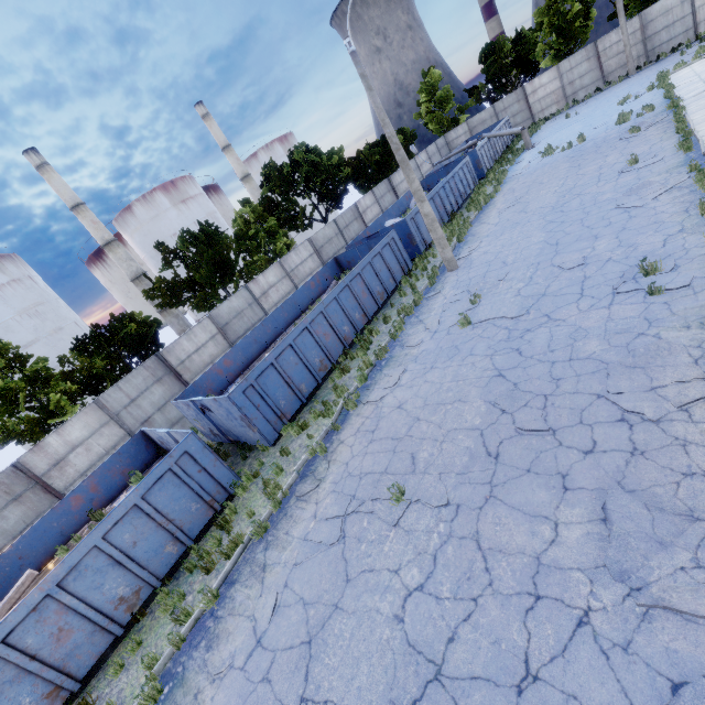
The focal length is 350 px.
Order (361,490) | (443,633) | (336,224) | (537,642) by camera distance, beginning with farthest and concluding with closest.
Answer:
(336,224)
(361,490)
(443,633)
(537,642)

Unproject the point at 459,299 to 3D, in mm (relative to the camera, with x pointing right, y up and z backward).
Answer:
(3804, 1892, -12484)

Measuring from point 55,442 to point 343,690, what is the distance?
517 inches

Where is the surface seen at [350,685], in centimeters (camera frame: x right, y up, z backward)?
(-2, -452, -478)

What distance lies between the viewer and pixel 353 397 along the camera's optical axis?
1048 cm

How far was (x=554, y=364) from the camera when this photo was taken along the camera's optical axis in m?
7.57

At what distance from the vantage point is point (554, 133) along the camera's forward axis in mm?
26875

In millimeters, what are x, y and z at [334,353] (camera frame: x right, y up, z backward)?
(-687, -21, -13328)

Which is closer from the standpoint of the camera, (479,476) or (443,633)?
(443,633)

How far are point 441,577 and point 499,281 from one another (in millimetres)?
9552

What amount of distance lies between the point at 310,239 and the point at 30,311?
32.2m

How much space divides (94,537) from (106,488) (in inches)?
175

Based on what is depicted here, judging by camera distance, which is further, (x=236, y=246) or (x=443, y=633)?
(x=236, y=246)

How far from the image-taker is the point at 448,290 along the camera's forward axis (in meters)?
13.7

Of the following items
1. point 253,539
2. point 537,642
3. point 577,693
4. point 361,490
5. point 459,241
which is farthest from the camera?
point 459,241

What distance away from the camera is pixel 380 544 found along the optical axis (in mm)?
6277

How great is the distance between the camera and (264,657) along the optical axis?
18.9 ft

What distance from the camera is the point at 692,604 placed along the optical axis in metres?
3.67

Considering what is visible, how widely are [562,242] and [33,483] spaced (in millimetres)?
19645

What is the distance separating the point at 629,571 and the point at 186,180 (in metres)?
57.9

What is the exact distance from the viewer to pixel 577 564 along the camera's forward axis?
4.52 meters

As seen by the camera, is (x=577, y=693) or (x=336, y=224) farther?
(x=336, y=224)

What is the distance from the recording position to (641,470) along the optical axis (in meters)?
5.00
